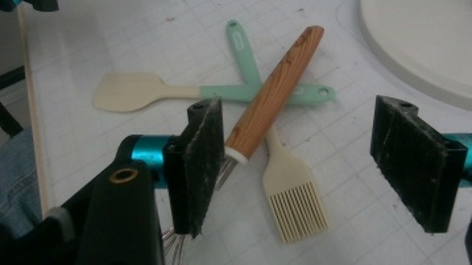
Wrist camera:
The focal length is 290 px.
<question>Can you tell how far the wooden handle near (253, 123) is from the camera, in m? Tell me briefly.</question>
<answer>The range from the camera to the wooden handle near (253, 123) is 0.178 m.</answer>
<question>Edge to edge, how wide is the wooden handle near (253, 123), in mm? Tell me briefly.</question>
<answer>In reality, the wooden handle near (253, 123) is 18 mm wide.</answer>
